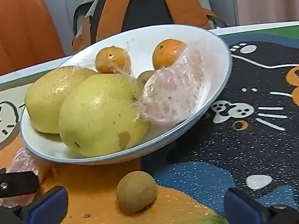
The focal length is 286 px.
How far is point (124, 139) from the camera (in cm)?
20.2
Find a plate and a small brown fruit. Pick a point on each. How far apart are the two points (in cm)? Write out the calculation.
Plate: at (220, 68), depth ≈ 22.8 cm
Small brown fruit: at (136, 192), depth ≈ 18.1 cm
Gap across the image ≈ 11.3 cm
Depth gap = 22.8 - 18.1 = 4.7 cm
Total distance = sqrt(gap across the image^2 + depth gap^2) = sqrt(11.3^2 + 4.7^2) = 12.2 cm
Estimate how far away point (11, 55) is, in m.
1.018
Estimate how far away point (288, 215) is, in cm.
8.3
